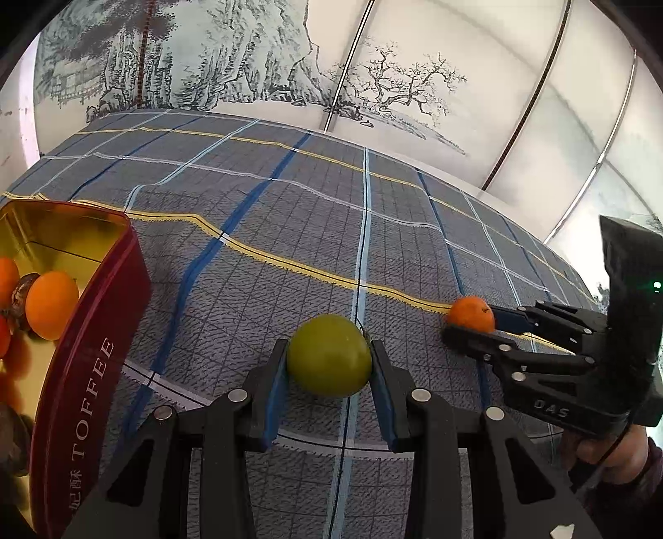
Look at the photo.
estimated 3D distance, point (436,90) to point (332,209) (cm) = 51
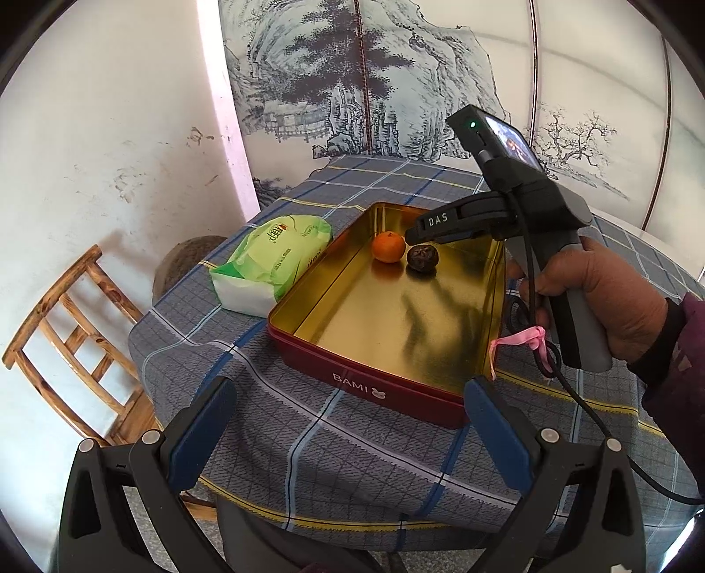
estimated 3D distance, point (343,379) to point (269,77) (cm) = 94
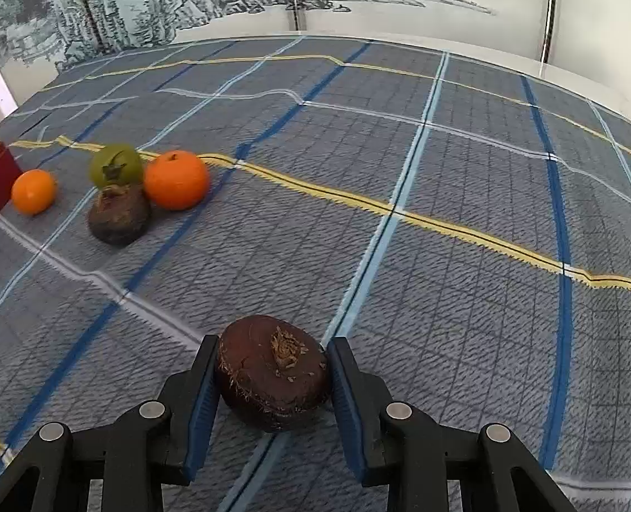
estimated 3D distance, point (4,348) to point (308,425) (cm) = 18
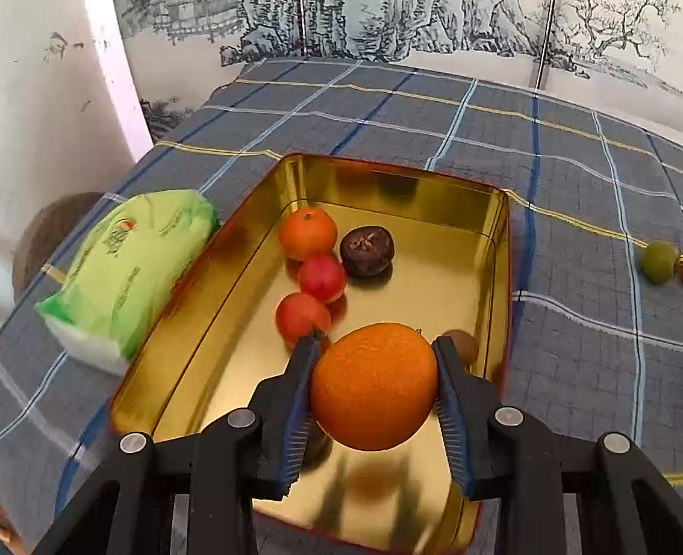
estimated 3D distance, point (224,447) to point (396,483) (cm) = 13
